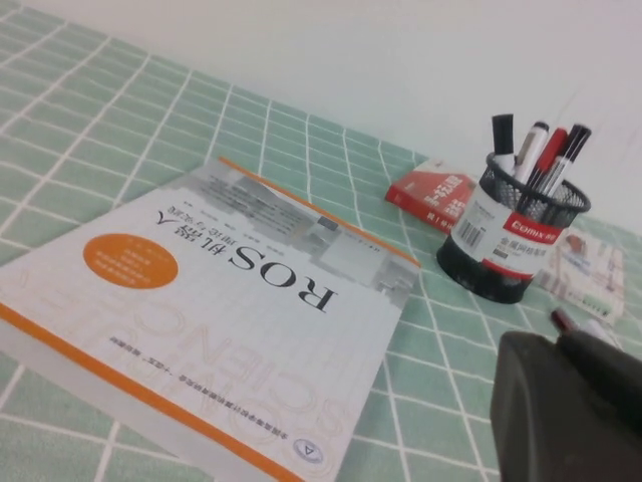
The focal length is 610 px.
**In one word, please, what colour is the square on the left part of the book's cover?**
Circle

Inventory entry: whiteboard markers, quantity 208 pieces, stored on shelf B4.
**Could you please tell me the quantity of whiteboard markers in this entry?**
The entry lists 208 pieces of whiteboard markers.

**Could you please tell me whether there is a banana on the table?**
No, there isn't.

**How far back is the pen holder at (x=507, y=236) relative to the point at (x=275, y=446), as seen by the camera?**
The pen holder at (x=507, y=236) is 22.3 cm farther back.

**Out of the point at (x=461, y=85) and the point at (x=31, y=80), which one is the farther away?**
The point at (x=461, y=85) is further.

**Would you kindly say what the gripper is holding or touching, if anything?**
The gripper does not appear to be holding or touching anything.

